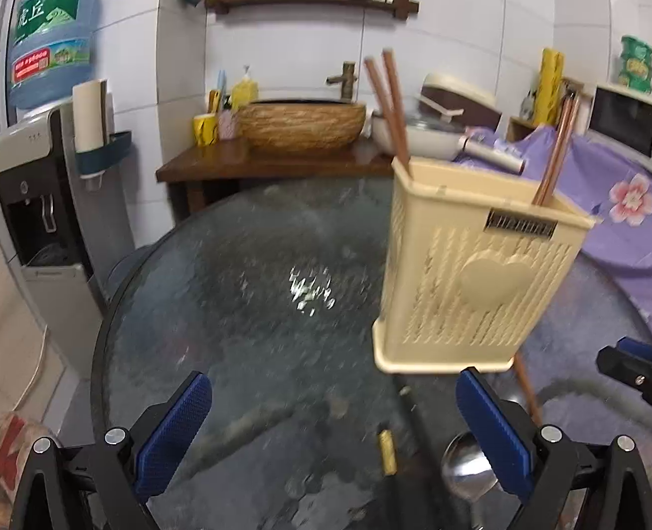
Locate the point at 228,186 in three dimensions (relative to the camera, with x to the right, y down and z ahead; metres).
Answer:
(-0.308, -0.250, 0.914)

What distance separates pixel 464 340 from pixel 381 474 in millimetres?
119

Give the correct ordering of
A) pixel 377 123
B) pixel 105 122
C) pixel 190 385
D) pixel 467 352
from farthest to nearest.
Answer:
pixel 377 123, pixel 105 122, pixel 467 352, pixel 190 385

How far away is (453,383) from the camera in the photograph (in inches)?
9.02

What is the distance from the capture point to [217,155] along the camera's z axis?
81.3 cm

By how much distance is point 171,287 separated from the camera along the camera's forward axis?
32.1 cm

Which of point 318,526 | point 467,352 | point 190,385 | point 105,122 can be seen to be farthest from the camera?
point 105,122

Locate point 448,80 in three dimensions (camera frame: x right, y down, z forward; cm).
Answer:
(40.6, -63.6, 84.0)

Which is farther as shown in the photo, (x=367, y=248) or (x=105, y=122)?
(x=105, y=122)

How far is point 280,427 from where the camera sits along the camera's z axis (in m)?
0.196

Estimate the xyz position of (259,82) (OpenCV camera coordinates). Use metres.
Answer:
(-0.256, -0.699, 1.000)

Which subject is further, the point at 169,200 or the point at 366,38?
the point at 366,38

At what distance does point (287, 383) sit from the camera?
0.230 m

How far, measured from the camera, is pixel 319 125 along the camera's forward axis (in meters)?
0.728

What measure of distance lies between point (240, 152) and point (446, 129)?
58.7 centimetres

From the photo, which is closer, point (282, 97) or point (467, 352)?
point (467, 352)

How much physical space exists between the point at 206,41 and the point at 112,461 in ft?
4.264

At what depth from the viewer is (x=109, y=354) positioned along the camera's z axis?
0.232 meters

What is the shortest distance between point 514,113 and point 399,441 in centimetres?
143.3

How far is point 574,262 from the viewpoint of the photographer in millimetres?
423

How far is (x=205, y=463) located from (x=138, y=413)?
0.241 ft

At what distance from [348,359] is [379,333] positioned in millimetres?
37

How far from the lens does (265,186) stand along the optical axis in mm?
600
